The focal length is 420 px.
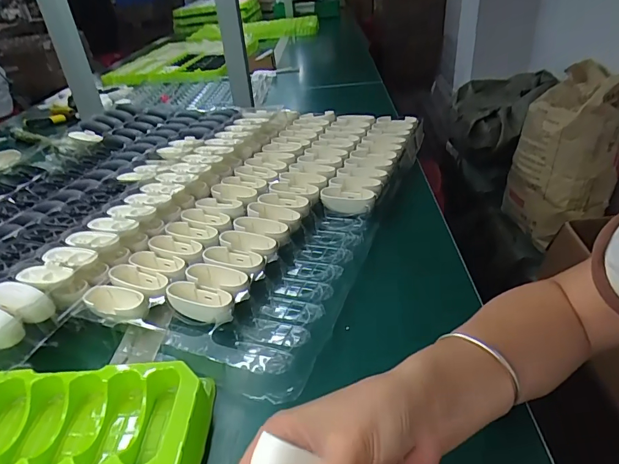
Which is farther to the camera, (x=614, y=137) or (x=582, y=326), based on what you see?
(x=614, y=137)

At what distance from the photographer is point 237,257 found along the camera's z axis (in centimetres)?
45.6

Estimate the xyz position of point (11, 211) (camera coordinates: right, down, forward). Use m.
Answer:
(-0.428, -0.030, 0.595)

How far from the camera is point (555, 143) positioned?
123.5 cm

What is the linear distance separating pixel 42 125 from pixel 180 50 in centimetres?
87.1

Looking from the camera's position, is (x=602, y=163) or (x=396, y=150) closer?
(x=396, y=150)

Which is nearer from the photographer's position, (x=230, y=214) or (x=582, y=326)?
(x=582, y=326)

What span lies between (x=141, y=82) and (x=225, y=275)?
1.079 m

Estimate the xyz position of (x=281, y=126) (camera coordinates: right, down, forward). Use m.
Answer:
(-0.051, -0.194, 0.764)

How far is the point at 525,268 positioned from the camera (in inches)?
51.34

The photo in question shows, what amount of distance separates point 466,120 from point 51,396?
67.52 inches

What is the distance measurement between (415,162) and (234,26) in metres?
0.408

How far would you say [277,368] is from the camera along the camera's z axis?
0.336m

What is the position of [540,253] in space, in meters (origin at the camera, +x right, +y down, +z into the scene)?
(0.721, 0.066, 1.316)

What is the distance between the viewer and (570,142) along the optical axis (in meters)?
1.174

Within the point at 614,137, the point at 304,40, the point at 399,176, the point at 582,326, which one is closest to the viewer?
the point at 582,326

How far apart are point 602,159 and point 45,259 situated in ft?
4.358

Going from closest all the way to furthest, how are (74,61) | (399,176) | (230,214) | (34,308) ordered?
(34,308) → (230,214) → (399,176) → (74,61)

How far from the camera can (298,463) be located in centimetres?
17.0

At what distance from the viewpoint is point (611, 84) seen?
1126mm

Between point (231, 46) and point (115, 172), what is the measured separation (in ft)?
1.189

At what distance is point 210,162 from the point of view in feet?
1.983

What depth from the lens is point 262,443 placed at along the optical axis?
175 millimetres
